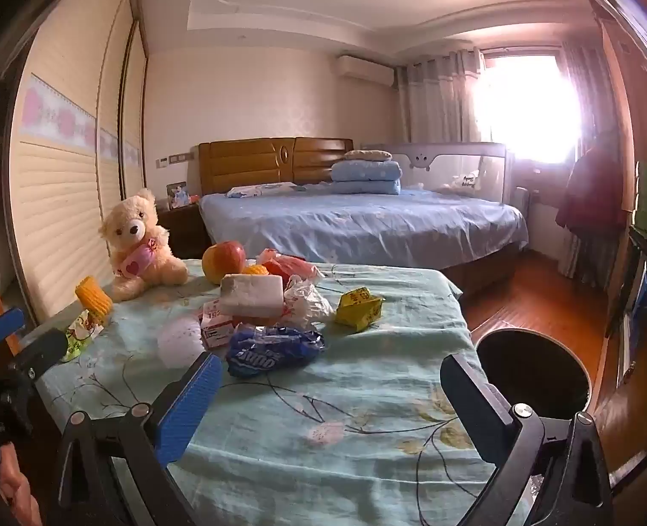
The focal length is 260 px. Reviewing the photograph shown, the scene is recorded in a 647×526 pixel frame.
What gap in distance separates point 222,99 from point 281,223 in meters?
2.31

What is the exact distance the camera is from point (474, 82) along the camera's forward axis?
194.1 cm

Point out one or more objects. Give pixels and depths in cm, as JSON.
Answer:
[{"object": "black bin", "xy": [533, 374], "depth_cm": 30.3}, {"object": "yellow packet", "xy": [360, 312], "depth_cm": 32.7}, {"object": "cloth-covered counter", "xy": [324, 434], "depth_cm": 18.7}, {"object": "blue wrapper", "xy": [275, 351], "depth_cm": 25.1}]

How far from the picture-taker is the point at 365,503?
0.404 ft

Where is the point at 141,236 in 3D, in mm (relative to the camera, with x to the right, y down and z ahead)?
(-367, -58, 438)

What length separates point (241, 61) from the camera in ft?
6.91

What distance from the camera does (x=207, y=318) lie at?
32.1cm

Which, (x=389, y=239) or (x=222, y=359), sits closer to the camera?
(x=222, y=359)

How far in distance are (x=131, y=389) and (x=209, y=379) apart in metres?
0.24

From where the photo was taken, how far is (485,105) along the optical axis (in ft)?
6.44

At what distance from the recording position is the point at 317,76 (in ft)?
8.31

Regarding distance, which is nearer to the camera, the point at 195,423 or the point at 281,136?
the point at 195,423

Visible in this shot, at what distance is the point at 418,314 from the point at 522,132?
8.794 ft

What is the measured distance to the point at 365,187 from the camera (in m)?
1.86

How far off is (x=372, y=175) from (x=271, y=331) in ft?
5.73

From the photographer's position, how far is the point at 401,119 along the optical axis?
3.00 metres

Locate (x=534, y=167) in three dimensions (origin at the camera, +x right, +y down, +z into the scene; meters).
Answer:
(1.992, -0.950, 1.782)

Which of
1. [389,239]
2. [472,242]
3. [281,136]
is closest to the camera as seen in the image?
[389,239]
